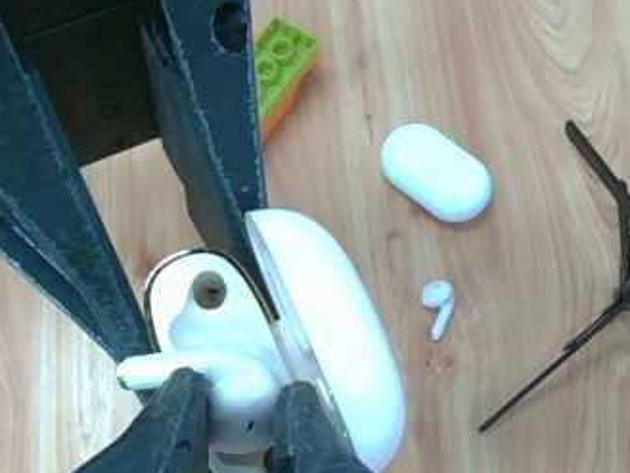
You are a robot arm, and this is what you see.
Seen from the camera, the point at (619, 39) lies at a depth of 20 in.
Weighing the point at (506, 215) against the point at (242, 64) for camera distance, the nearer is the point at (242, 64).
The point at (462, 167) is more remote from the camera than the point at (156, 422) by 14 in.
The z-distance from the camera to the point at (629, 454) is 17 in.
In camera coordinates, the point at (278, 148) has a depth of 19 in.
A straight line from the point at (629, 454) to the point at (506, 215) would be 6 in long.
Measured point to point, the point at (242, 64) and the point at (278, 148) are 13 in apart.
